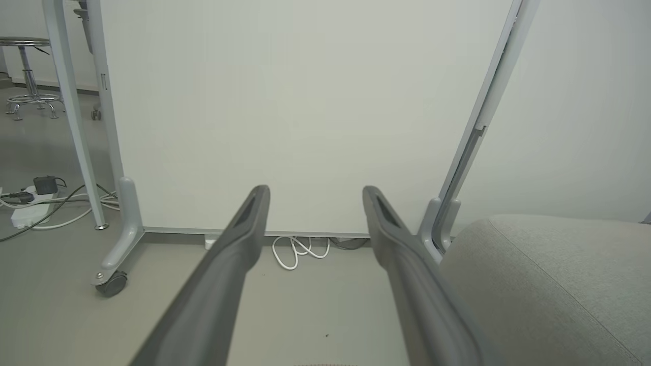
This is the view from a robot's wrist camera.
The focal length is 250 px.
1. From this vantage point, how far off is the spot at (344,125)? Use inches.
27.1 in
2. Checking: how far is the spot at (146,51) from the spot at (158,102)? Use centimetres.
11.6 cm
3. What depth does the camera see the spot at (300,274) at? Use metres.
0.763 m
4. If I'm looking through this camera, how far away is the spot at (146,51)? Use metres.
0.547 m
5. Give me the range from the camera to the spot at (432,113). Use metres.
0.708 m
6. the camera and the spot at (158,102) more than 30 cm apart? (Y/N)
Y
